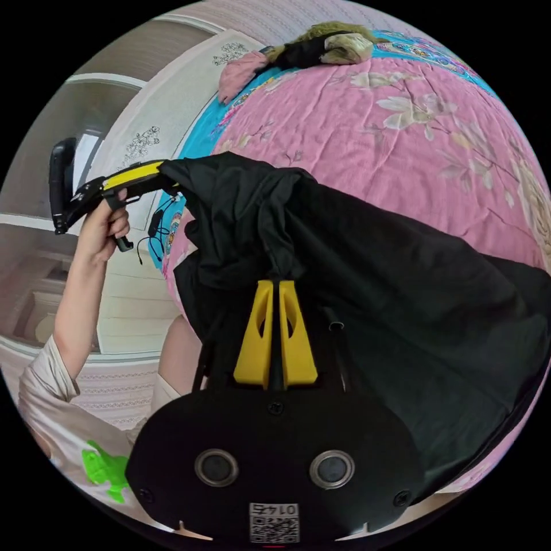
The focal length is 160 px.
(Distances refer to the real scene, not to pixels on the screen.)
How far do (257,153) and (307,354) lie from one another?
361 millimetres

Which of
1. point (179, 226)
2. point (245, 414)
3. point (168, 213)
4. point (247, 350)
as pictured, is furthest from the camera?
point (168, 213)

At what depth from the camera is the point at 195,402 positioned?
4.4 cm

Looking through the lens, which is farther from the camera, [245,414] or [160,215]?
[160,215]

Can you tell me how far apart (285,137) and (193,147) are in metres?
0.731

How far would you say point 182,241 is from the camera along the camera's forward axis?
1.329 ft

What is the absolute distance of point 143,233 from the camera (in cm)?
74.7

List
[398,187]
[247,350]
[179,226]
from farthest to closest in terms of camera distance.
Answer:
1. [179,226]
2. [398,187]
3. [247,350]

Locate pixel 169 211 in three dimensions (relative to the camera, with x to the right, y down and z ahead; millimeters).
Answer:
(-466, -313, 598)

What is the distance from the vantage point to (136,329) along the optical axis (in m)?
1.035

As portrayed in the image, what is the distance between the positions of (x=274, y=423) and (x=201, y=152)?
0.817 metres

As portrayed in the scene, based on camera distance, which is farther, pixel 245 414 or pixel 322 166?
pixel 322 166

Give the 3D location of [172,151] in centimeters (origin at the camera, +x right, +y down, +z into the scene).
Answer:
(-59.0, -75.5, 64.6)

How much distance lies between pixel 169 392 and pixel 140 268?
99.9cm

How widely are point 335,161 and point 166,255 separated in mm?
620

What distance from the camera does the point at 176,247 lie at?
17.19 inches

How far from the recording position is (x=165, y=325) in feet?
4.065

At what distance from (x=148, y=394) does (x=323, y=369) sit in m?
1.610

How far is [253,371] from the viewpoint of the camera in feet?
0.201

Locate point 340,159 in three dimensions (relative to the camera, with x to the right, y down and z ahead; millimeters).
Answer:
(89, -160, 165)

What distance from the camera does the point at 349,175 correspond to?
156 mm

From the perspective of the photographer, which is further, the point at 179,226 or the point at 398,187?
the point at 179,226

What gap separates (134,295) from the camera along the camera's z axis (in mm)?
966
